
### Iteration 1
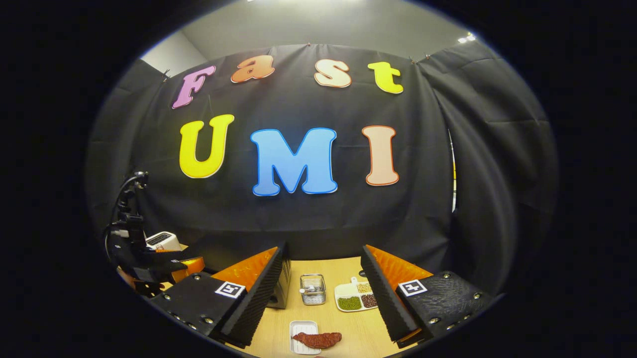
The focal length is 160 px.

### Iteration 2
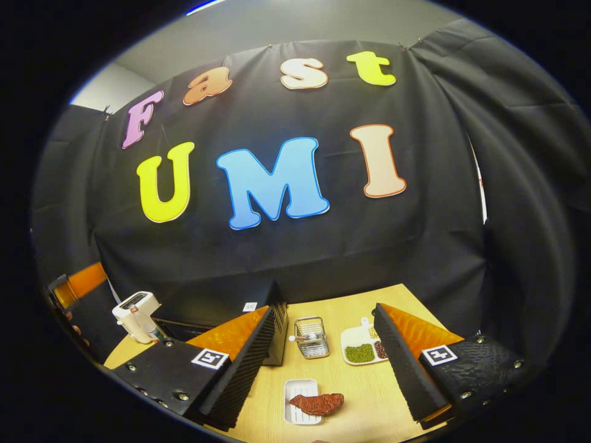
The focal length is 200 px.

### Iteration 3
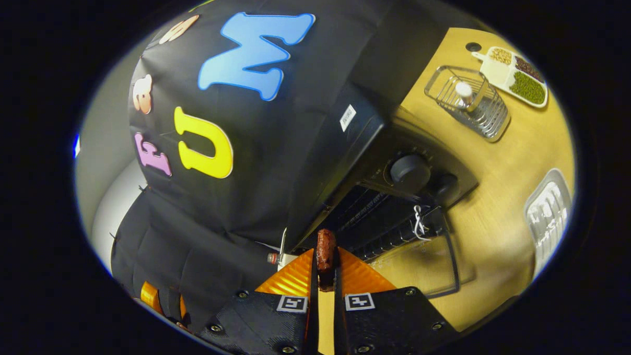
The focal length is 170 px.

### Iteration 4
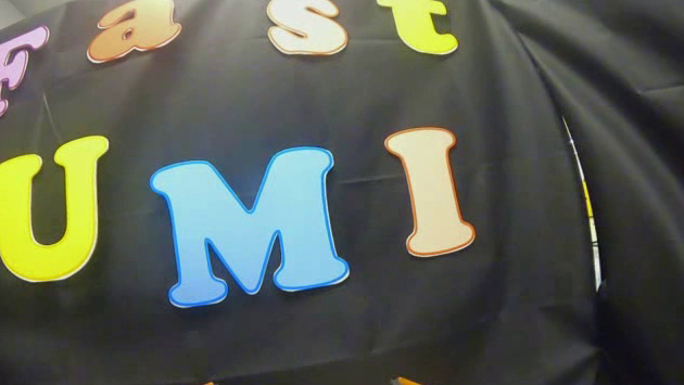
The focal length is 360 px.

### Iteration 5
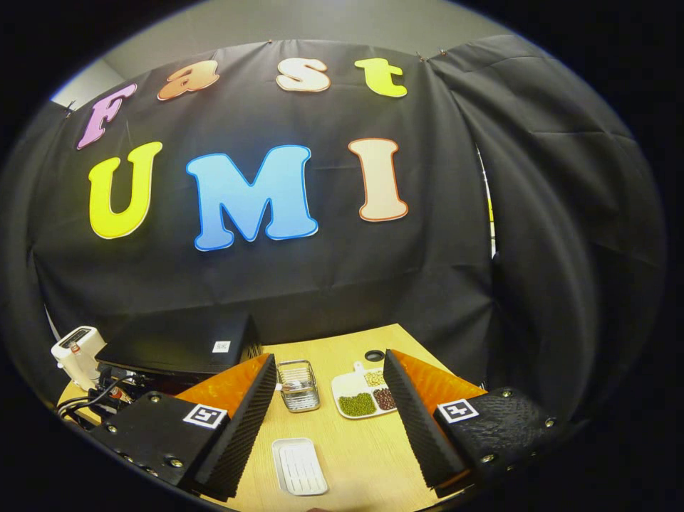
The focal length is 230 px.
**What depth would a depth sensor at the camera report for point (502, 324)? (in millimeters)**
Around 667 mm

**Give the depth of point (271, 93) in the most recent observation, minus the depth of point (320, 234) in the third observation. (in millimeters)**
370 mm

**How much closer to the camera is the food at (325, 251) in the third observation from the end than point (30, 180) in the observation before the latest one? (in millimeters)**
396 mm

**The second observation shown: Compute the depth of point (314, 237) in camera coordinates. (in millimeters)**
Around 636 mm

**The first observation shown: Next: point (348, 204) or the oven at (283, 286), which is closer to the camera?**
The oven at (283, 286)

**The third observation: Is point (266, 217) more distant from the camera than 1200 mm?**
No

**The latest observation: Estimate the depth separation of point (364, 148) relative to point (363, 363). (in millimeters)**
Around 84 mm

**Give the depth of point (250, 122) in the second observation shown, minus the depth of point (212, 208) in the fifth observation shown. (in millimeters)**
78 mm

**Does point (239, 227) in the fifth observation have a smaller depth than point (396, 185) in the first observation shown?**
Yes

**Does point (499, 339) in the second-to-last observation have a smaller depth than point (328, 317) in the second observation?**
No

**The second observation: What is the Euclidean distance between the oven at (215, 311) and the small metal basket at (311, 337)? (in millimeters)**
Around 257 mm

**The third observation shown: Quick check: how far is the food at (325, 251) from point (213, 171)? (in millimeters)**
Around 660 mm

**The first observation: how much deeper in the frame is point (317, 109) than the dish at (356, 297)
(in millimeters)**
Around 227 mm

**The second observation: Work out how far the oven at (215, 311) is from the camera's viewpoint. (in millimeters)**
Around 423 mm

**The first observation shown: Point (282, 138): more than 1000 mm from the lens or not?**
No

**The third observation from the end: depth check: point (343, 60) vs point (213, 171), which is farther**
Point (213, 171)

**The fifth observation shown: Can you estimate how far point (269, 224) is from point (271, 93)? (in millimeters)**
Around 473 mm

